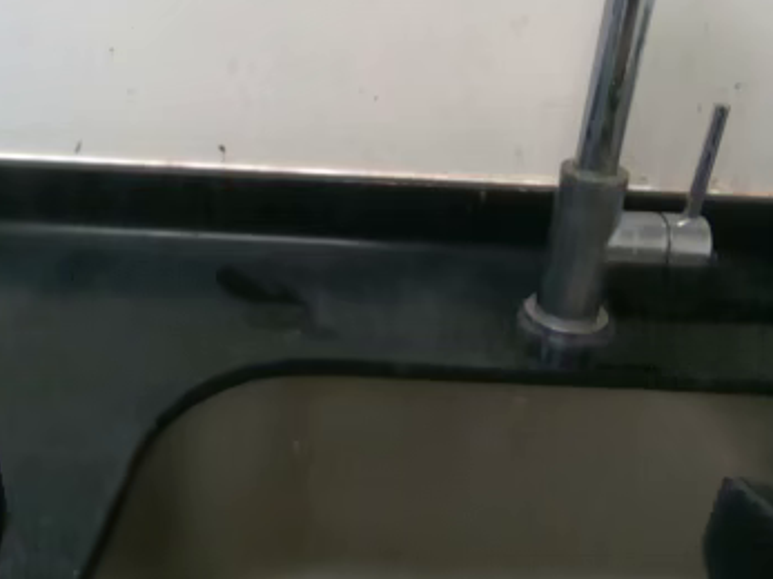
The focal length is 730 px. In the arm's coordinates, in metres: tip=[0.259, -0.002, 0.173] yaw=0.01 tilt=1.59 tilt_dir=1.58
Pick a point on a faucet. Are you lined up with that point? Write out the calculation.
Faucet: pixel (604, 234)
Spot straight below the gripper: below the image
Gap right in the image ≈ 0.133 m
Gap up in the image ≈ 0.291 m
Image right, in the arm's axes = (cos(yaw), sin(yaw)) = (cos(0.01), sin(0.01)) = (1.000, 0.010)
Image up, in the arm's axes = (-sin(yaw), cos(yaw)) = (-0.010, 1.000)
Move = gap right * image right + gap up * image up = 0.133 * (1.000, 0.010) + 0.291 * (-0.010, 1.000) = (0.130, 0.292) m
Target = tip + move = (0.259, -0.002) + (0.130, 0.292) = (0.389, 0.290) m
Length of the move = sqrt(0.130^2 + 0.292^2) = 0.320 m
Lined up (within 0.02 m)? 0.320 >= 0.02, so no
